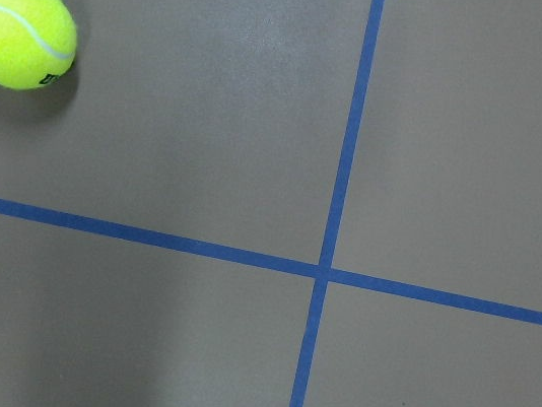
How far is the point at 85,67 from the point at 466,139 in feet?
0.968

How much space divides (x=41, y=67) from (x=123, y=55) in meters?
0.066

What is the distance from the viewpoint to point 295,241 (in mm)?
351

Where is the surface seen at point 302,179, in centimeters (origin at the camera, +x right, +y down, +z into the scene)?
(2.4, -1.8, 35.5)

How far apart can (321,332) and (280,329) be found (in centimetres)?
3.1

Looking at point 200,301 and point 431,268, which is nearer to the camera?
point 200,301

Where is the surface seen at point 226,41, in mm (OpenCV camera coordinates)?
(-33, -122, 356)

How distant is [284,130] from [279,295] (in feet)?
0.408

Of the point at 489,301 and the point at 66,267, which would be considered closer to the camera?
the point at 66,267

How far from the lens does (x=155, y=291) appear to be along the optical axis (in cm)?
33.6

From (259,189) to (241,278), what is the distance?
2.65 inches

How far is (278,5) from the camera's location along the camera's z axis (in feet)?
1.192

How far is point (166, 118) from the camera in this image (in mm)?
346

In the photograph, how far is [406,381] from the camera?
1.154ft

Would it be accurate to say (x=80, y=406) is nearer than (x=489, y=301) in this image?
Yes

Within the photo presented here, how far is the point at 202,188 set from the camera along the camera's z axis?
1.134 ft

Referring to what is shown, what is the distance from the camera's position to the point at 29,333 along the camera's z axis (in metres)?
0.324

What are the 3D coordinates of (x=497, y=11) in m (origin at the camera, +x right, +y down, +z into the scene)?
(0.189, -0.160, 0.385)

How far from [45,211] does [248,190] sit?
0.467 ft

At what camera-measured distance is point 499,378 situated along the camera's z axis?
0.360 m

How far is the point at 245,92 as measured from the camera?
0.355 m
